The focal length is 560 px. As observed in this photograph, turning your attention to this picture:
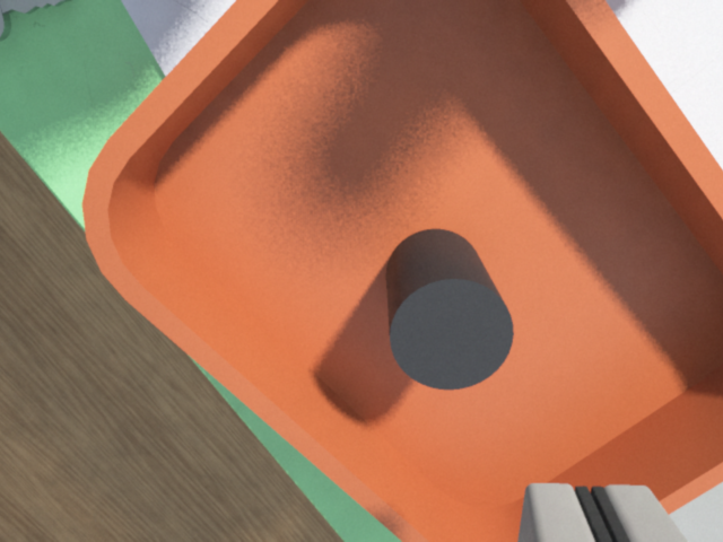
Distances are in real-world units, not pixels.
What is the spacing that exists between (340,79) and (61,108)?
3.63 inches

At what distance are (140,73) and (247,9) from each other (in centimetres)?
6.2

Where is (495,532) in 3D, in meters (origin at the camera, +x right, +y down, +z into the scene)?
(0.052, 0.101, 0.218)

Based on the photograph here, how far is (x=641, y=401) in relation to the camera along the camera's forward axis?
21.2cm

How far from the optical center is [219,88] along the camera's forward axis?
6.69 inches

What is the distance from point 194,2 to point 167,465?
4.412 feet

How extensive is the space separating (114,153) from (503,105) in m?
0.114

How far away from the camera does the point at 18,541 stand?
142.2 centimetres

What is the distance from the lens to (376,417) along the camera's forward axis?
0.709 feet

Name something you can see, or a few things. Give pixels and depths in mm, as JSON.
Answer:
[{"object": "tray", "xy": [496, 157], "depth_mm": 181}, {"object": "cylinder", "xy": [445, 312], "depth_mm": 149}]

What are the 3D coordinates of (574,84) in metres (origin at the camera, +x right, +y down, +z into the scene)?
(0.066, -0.058, 0.173)

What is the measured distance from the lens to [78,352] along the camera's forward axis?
1.232 meters

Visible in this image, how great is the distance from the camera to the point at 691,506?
0.364m

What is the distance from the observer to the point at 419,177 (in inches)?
7.24

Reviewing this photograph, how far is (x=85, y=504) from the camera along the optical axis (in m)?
1.377
